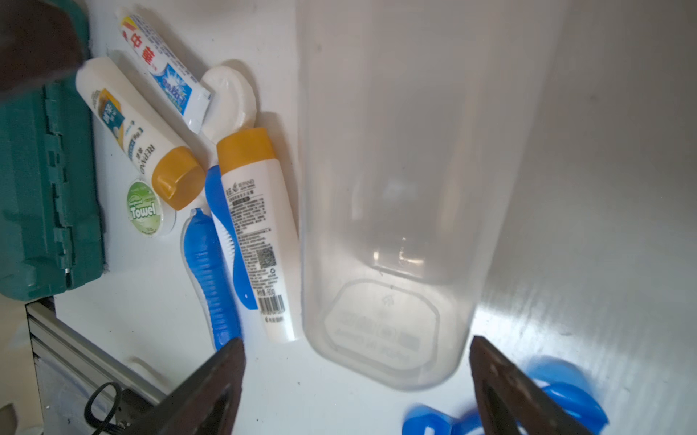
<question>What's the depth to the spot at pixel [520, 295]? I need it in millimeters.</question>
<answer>118 millimeters</answer>
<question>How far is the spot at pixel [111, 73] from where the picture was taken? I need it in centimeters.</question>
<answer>18.1 centimeters</answer>
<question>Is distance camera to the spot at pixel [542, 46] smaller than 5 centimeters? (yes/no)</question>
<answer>no</answer>
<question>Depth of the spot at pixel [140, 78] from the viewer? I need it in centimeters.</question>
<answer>18.8 centimeters</answer>
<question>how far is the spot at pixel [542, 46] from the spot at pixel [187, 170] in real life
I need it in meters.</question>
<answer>0.205 meters</answer>
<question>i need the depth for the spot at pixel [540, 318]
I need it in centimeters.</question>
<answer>11.7 centimeters</answer>
